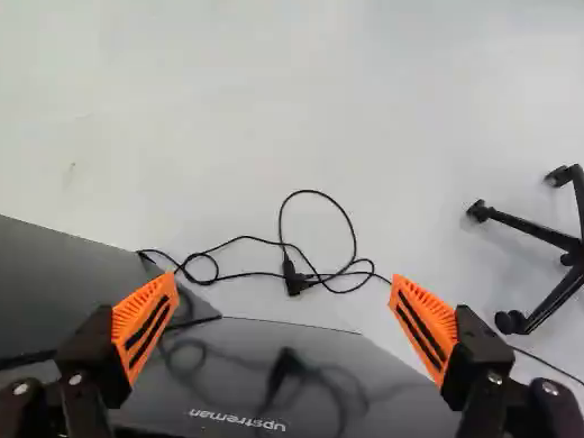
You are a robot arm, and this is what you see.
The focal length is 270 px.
What's the camera's distance to pixel column 44, row 325?
A: 32 cm
B: 57 cm

A

How far off is pixel column 472, row 97 from whoever took this picture?
A: 32 cm
B: 113 cm
C: 17 cm
D: 60 cm

B

Say the depth of pixel column 240, row 94.
A: 119 cm
B: 45 cm
C: 73 cm

A

What's the straight distance from pixel column 514, row 191 over to pixel column 44, row 325?
A: 134 cm
B: 86 cm

A

Depth-wise, which is further back, pixel column 245, row 54 or pixel column 172, row 195?
A: pixel column 172, row 195
B: pixel column 245, row 54

B

Tell me the distance between the camera and pixel column 407, row 6.
A: 84 cm
B: 128 cm

B

I want to know how far pixel column 514, row 191 is from the camera.
A: 101 cm
B: 48 cm

A

